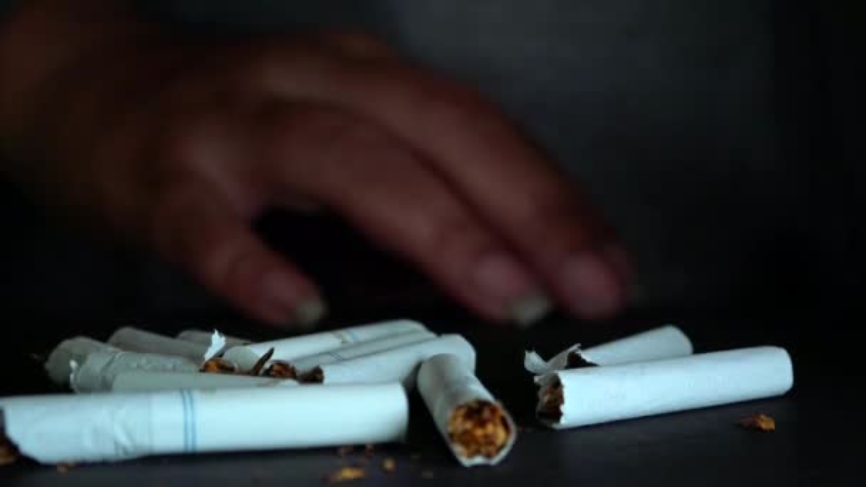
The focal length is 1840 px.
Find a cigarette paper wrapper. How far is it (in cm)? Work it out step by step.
Pixel: (663, 386)
Opposite edges: (540, 403), (791, 369)
Apparent size = √((791 - 540)² + (403 - 369)²) = 253 px
True size ≈ 3.2 cm
Depth = focal length × true size / apparent size = 1840 × 3.2 / 253 = 23.3 cm
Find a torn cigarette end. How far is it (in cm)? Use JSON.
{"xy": [479, 429], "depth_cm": 21.6}
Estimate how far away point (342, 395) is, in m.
0.220
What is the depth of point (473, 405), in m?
0.218
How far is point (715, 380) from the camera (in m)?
0.234
